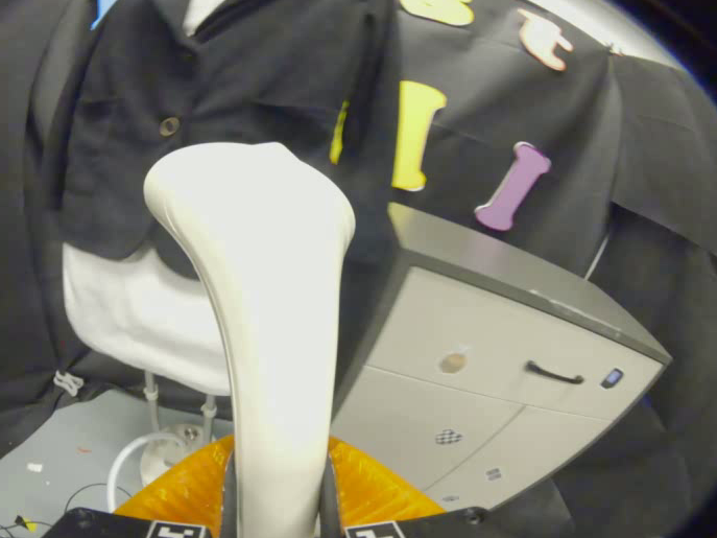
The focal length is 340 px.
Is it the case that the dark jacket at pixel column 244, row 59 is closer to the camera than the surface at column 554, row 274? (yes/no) yes
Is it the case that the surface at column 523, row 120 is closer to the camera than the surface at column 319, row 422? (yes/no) no
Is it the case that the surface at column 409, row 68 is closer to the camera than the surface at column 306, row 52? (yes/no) no
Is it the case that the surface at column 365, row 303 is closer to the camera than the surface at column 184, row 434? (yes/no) yes
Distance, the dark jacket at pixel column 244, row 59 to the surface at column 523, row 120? approx. 0.778 meters
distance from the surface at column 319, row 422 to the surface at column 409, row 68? approx. 0.860 meters
